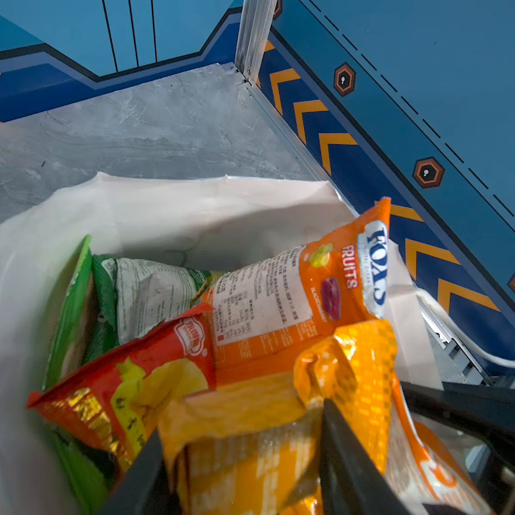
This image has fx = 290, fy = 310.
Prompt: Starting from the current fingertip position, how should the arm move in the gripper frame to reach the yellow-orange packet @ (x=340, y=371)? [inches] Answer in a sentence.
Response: For the tool tip to get to the yellow-orange packet @ (x=340, y=371), move it 1.1 inches to the right, 0.7 inches up and 0.1 inches forward.

